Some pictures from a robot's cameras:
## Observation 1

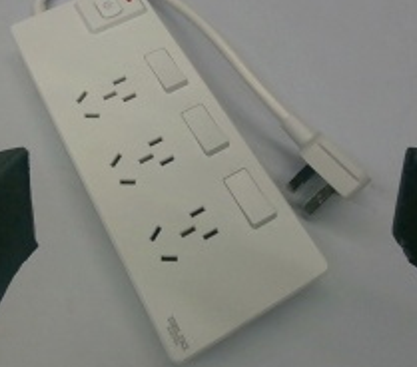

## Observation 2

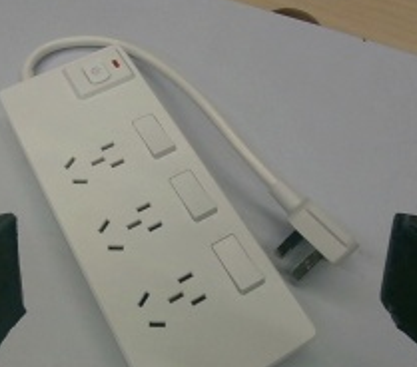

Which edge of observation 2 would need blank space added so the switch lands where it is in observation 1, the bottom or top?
Bottom

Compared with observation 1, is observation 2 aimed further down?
No

